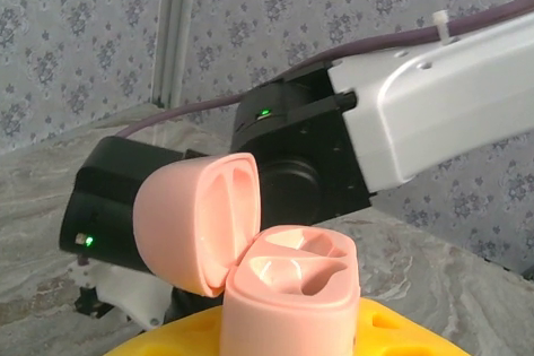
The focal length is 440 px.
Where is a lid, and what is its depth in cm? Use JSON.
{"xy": [197, 208], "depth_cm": 5.8}
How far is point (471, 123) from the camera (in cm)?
18.2
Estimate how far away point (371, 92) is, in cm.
17.7
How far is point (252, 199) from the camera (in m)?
0.08
